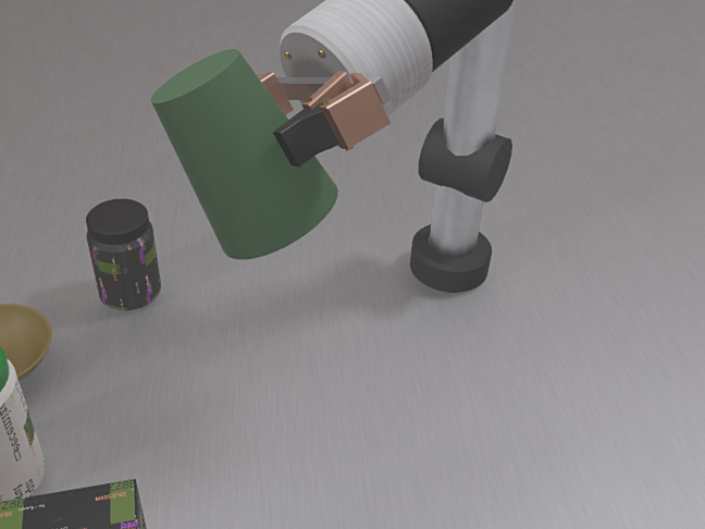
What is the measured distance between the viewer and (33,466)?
1.912 feet

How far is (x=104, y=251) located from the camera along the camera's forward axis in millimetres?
701

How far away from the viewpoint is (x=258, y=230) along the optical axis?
0.388 m

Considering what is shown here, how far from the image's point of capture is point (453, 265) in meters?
0.775

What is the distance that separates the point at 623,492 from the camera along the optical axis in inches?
24.55

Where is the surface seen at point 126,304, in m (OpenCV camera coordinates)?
(-0.216, 0.038, 0.742)

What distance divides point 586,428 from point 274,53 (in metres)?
0.784

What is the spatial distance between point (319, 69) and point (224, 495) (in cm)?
35.1

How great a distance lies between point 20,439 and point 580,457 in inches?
17.15

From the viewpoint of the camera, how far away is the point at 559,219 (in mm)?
902

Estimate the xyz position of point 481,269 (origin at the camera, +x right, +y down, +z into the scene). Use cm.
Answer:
(12.9, 0.5, 78.4)

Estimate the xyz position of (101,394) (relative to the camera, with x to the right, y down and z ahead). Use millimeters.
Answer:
(-218, 113, 674)

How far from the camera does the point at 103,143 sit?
0.989m

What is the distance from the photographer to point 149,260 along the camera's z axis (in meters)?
0.730

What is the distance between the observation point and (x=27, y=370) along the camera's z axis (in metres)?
0.655
